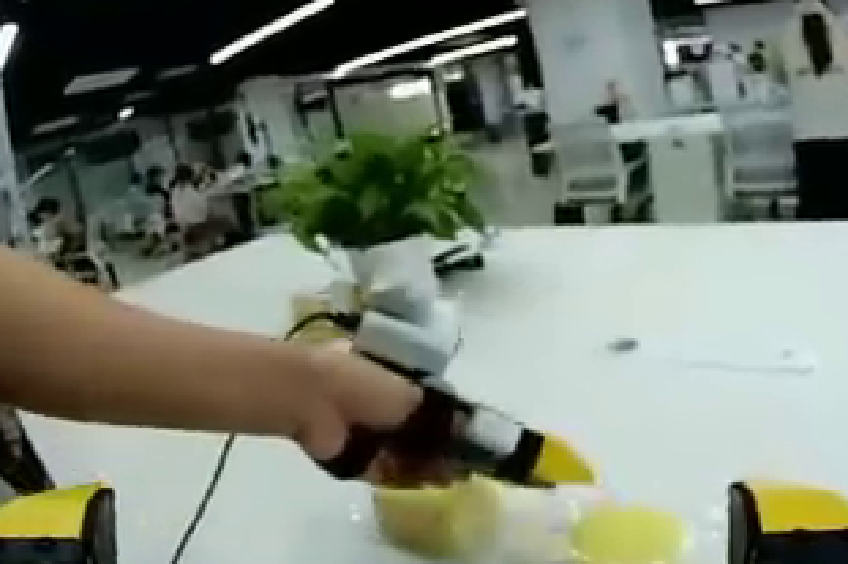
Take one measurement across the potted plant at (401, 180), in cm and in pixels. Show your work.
Physical size ≈ 25.5 cm
Endpoints: (343, 248), (441, 135)
Size in pixels = √((441 − 343)² + (248 − 135)²) = 150 px
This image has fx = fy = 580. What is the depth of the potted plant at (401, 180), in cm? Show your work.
Depth = focal length × physical size ÷ size in pixels = 580 × 25.5 ÷ 150 = 98.6 cm
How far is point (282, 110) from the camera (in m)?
5.54
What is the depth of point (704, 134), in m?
2.93
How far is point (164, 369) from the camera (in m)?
0.29
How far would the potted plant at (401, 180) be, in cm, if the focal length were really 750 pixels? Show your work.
Depth = focal length × physical size ÷ size in pixels = 750 × 25.5 ÷ 150 = 127.5 cm
